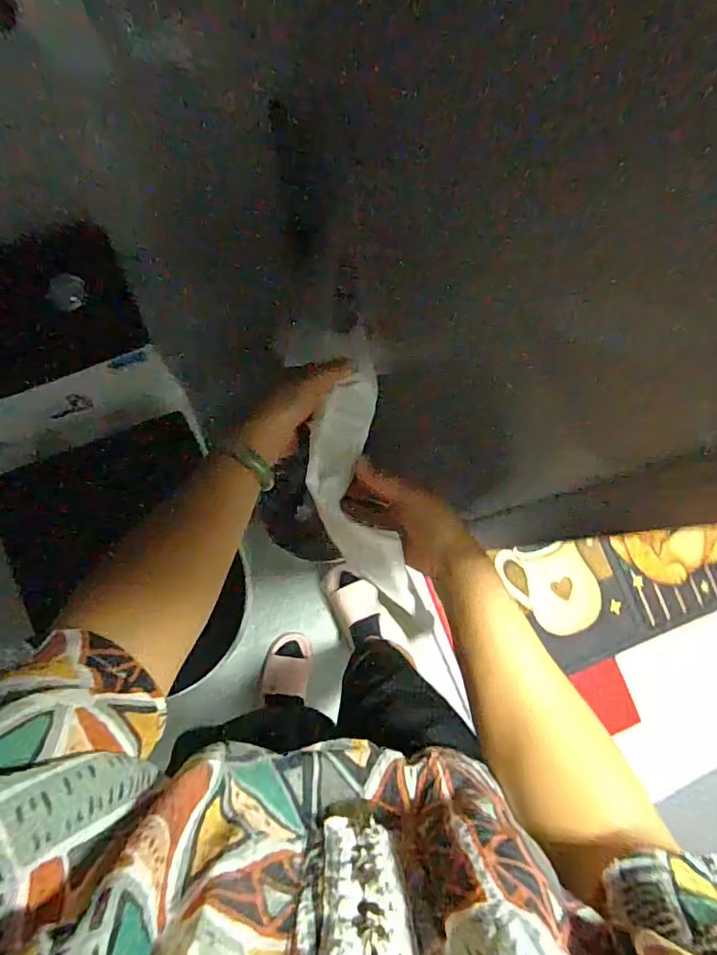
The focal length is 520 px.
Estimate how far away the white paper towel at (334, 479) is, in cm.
49.9
